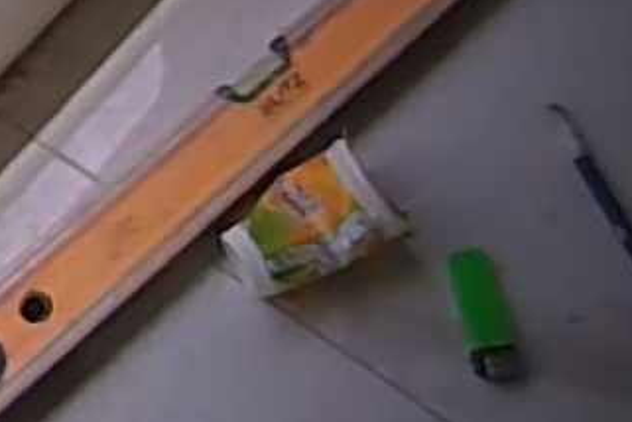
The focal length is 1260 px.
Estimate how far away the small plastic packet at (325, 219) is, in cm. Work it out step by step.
Endpoints: (235, 273), (376, 186)
Real size ≈ 9.4 cm
Apparent size = √((376 − 235)² + (273 − 186)²) = 166 px
Depth = focal length × real size ÷ apparent size = 1260 × 9.4 ÷ 166 = 71.3 cm
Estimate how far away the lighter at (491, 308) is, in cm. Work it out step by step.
Endpoints: (464, 249), (503, 385)
Real size ≈ 8.0 cm
Apparent size = √((503 − 464)² + (385 − 249)²) = 141 px
Depth = focal length × real size ÷ apparent size = 1260 × 8.0 ÷ 141 = 71.5 cm
